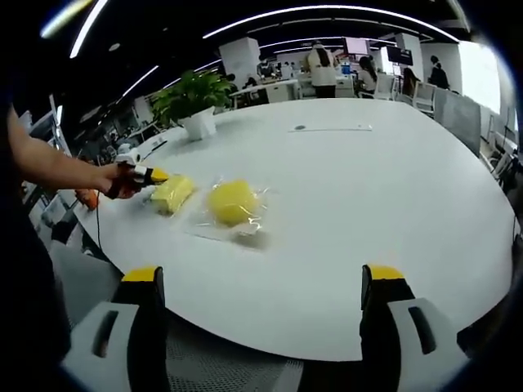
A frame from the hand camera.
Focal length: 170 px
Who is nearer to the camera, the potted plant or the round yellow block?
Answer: the round yellow block
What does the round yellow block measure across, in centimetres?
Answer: about 7.4 cm
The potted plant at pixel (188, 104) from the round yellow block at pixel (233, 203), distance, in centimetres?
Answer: about 58.8 cm
